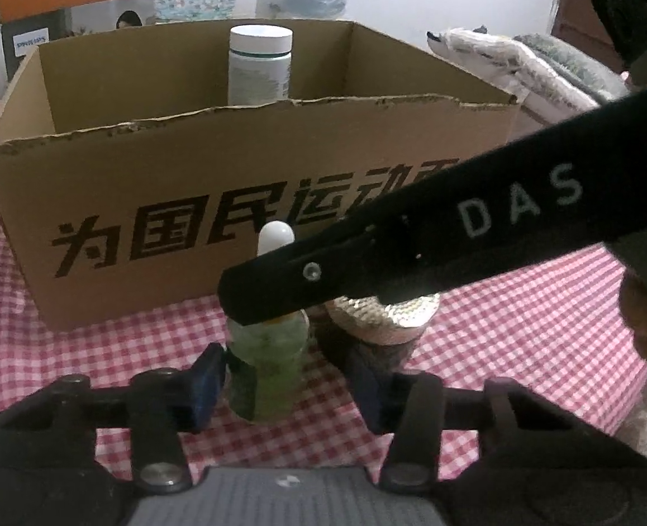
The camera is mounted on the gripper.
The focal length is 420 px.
farther from camera: the gold-lidded jar at pixel [386, 327] or the small green dropper bottle at pixel [266, 366]? Answer in a sentence.
That's the gold-lidded jar.
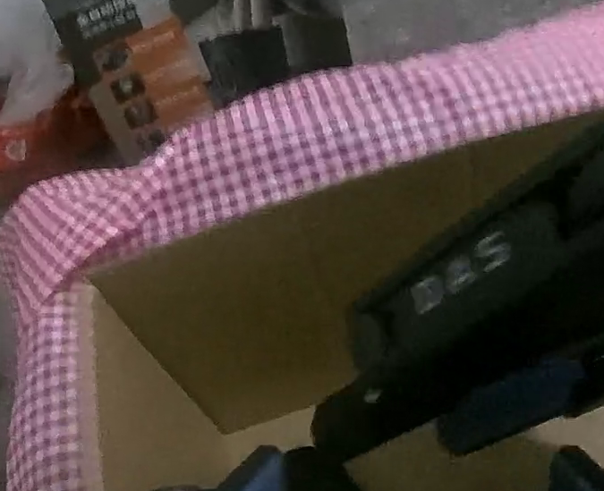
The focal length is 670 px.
farther from camera: the open cardboard box at pixel [269, 311] or the pink checked cloth at pixel [323, 123]? Answer in a sentence.
That's the pink checked cloth.
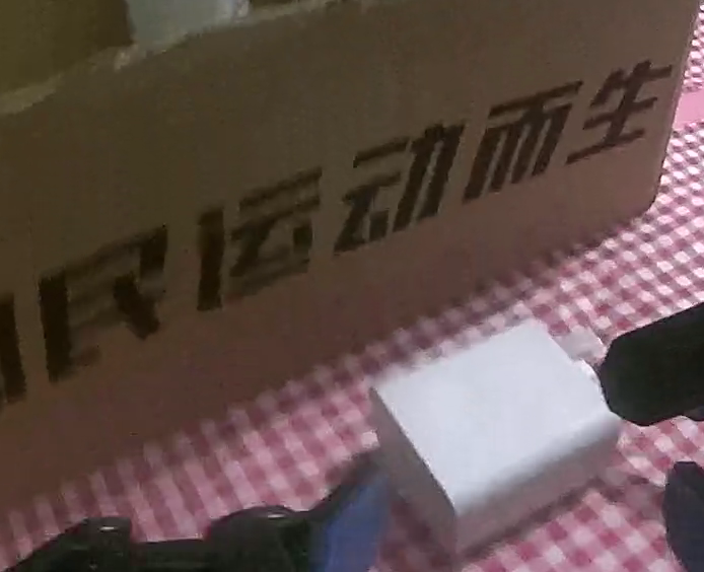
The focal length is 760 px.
farther from camera: the surface at [644, 139] or the surface at [49, 211]? Answer in a sentence.
That's the surface at [644, 139].
